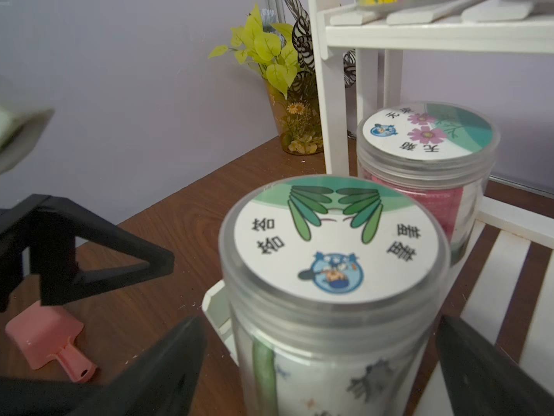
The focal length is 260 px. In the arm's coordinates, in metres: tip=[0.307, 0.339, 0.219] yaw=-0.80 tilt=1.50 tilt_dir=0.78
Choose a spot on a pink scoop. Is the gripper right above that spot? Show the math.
Pink scoop: pixel (47, 341)
Where the gripper would land: below the picture
Error right in the picture ≈ -0.354 m
Error up in the picture ≈ 0.122 m
Picture right, in the arm's axes = (cos(yaw), sin(yaw)) = (cos(-0.80), sin(-0.80)) = (0.697, -0.717)
Picture up, in the arm's axes = (-sin(yaw), cos(yaw)) = (0.717, 0.697)
Move = error right × picture right + error up × picture up = -0.354 × (0.697, -0.717) + 0.122 × (0.717, 0.697) = (-0.159, 0.339) m
Goal = tip + move = (0.307, 0.339) + (-0.159, 0.339) = (0.148, 0.678) m
Length of the move = √((-0.159)² + 0.339²) = 0.374 m
Lined up (within 0.02 m)? 0.374 ≥ 0.02, so no
